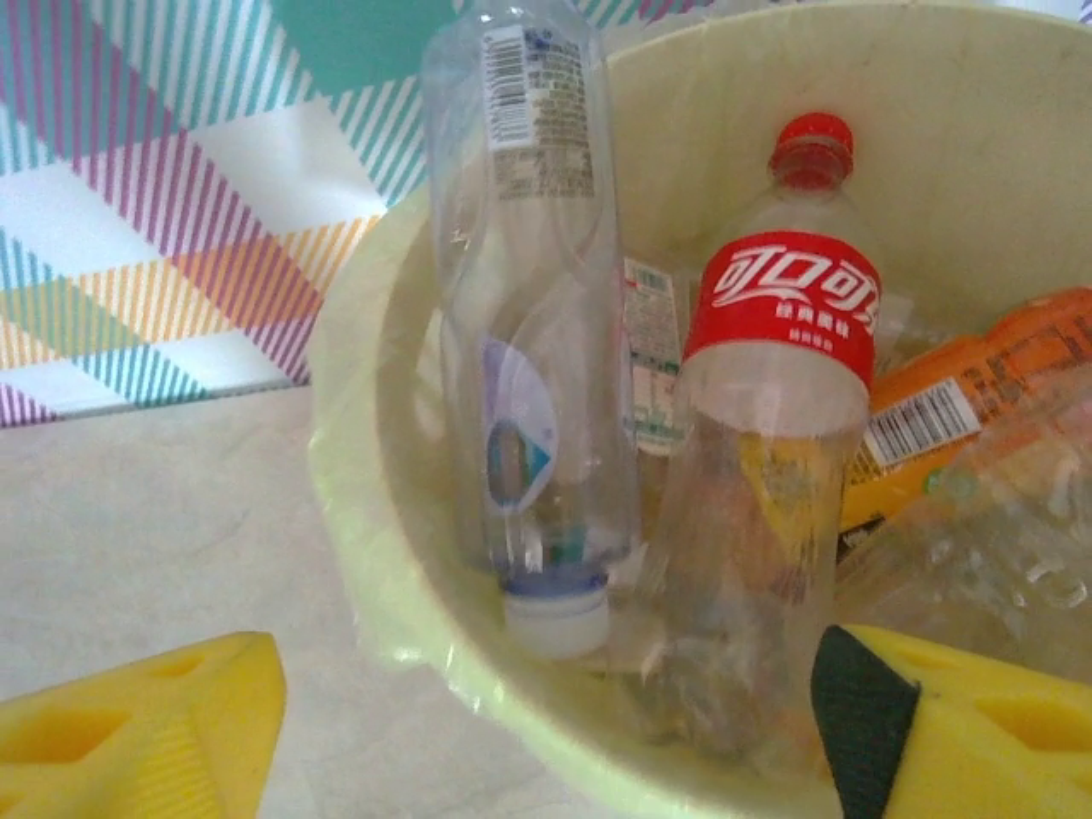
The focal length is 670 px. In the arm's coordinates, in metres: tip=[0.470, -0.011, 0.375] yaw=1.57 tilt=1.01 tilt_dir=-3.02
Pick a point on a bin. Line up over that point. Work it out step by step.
Bin: at (964, 101)
Where the gripper would land: (610, 721)
Error right in the image ≈ 0.141 m
Error up in the image ≈ 0.201 m
Image right, in the arm's axes = (cos(yaw), sin(yaw)) = (cos(1.57), sin(1.57)) = (0.001, 1.000)
Image up, in the arm's axes = (-sin(yaw), cos(yaw)) = (-1.000, 0.001)
Move = error right * image right + error up * image up = 0.141 * (0.001, 1.000) + 0.201 * (-1.000, 0.001) = (-0.201, 0.141) m
Goal = tip + move = (0.470, -0.011) + (-0.201, 0.141) = (0.269, 0.130) m
Length of the move = sqrt((-0.201)^2 + 0.141^2) = 0.246 m
Lined up before the move (within 0.02 m)? 0.246 >= 0.02, so no
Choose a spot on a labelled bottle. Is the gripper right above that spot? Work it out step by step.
Labelled bottle: at (772, 405)
Where the gripper would land: (610, 721)
Error right in the image ≈ 0.053 m
Error up in the image ≈ 0.089 m
Image right, in the arm's axes = (cos(yaw), sin(yaw)) = (cos(1.57), sin(1.57)) = (0.001, 1.000)
Image up, in the arm's axes = (-sin(yaw), cos(yaw)) = (-1.000, 0.001)
Move = error right * image right + error up * image up = 0.053 * (0.001, 1.000) + 0.089 * (-1.000, 0.001) = (-0.089, 0.053) m
Goal = tip + move = (0.470, -0.011) + (-0.089, 0.053) = (0.381, 0.042) m
Length of the move = sqrt((-0.089)^2 + 0.053^2) = 0.104 m
Lined up (within 0.02 m)? 0.104 >= 0.02, so no
